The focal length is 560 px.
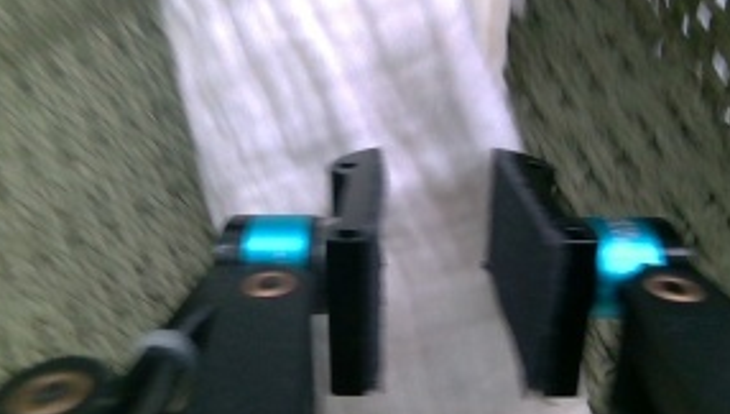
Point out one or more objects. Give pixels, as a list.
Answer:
- cream-white folded cloth [353, 83]

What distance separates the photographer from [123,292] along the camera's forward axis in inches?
6.00

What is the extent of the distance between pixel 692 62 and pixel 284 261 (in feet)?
0.419

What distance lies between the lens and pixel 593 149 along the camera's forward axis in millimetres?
146

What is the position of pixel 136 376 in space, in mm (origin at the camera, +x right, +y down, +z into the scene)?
(-24, 18, 61)

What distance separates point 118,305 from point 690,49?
0.550ft

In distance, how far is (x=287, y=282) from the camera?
0.072 meters

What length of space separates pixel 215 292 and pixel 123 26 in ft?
0.415

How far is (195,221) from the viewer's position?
154 millimetres

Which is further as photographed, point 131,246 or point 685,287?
point 131,246

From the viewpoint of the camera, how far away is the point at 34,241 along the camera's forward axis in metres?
0.157

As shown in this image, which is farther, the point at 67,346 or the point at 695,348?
the point at 67,346

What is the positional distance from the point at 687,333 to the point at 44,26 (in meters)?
0.184

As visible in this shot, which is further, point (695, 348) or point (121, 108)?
point (121, 108)

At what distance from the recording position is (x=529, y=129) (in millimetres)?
149

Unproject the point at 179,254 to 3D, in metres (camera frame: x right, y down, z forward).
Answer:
(-0.050, 0.013, 0.153)

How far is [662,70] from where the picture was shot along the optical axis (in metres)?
0.147

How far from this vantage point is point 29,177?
0.527ft
